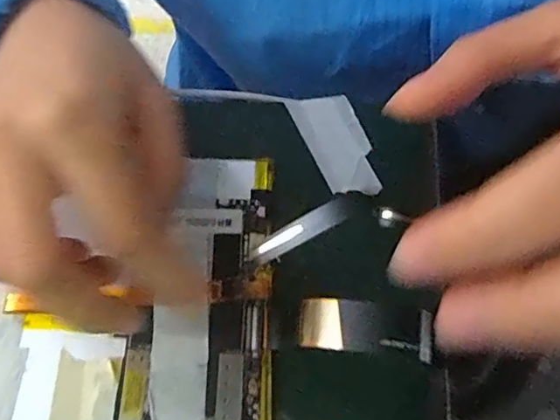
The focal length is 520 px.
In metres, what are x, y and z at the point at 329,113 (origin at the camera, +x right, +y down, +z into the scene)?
(0.021, -0.043, 0.233)

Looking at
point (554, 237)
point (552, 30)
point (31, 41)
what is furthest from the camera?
point (31, 41)

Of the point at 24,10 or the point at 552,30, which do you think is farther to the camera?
the point at 24,10

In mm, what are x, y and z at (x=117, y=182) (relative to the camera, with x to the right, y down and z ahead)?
(-47, -8, 148)

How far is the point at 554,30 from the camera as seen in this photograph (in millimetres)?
140

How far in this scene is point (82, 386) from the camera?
0.184 m

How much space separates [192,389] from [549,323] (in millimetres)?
122

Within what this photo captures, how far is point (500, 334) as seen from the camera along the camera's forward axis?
0.350ft

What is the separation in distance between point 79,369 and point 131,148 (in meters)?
0.086

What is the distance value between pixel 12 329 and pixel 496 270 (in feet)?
0.549

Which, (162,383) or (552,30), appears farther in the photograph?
(162,383)

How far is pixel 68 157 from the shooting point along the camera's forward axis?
142 millimetres

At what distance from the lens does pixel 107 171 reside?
5.74 inches

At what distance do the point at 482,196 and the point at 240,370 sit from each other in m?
0.114

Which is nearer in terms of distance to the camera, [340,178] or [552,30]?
[552,30]

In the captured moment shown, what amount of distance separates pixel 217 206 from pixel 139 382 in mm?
71

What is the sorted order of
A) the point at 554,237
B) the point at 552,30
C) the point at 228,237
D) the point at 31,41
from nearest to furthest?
the point at 554,237, the point at 552,30, the point at 31,41, the point at 228,237

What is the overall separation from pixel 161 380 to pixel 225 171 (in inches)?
3.34

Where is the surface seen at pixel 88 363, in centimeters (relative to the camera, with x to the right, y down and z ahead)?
(-6.9, 5.5, 18.6)

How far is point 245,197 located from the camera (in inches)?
8.36

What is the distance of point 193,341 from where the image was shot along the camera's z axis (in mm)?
189

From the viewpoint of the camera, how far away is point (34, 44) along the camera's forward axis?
0.170 meters

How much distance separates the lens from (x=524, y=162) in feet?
0.332
